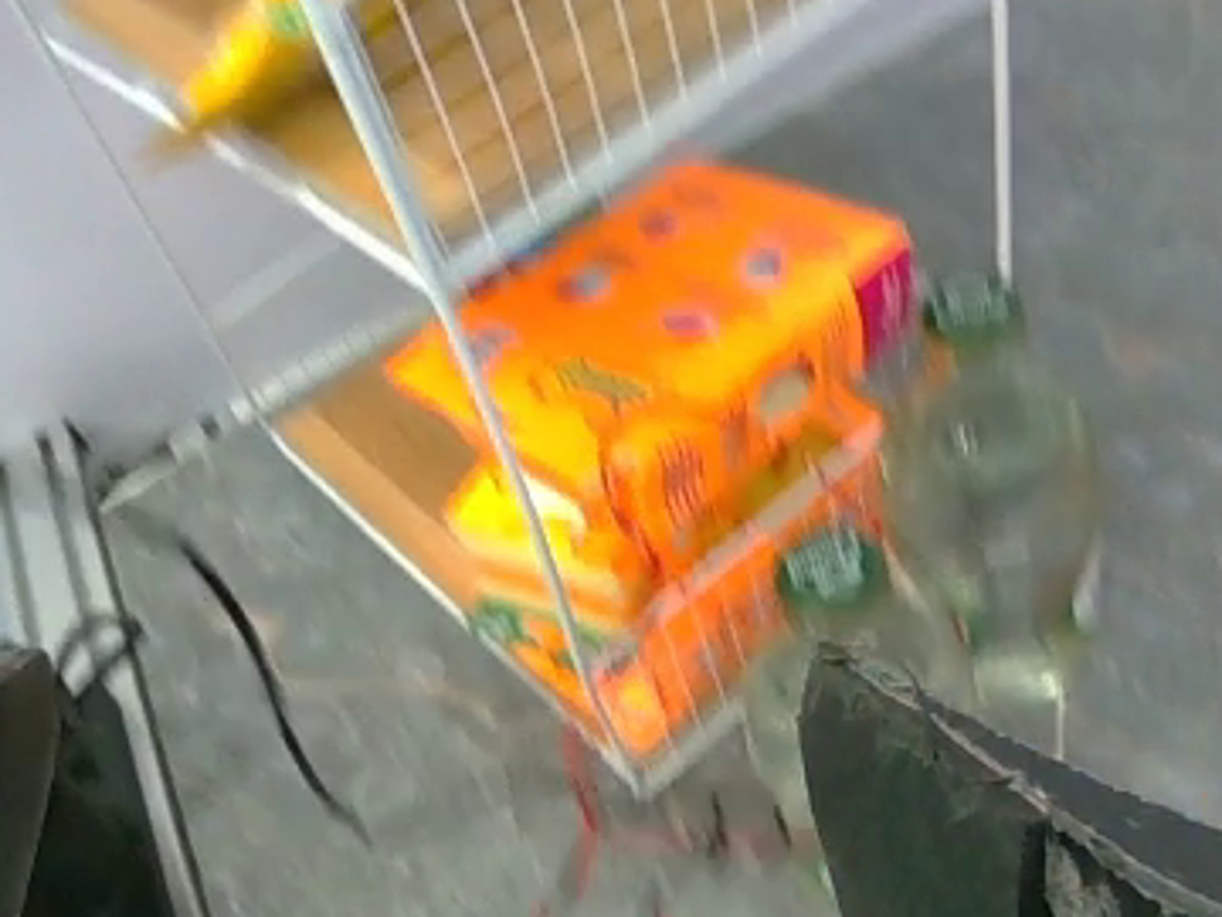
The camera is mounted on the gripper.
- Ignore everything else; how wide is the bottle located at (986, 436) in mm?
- Looks like 60 millimeters.
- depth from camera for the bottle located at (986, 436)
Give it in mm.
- 374 millimeters or so.
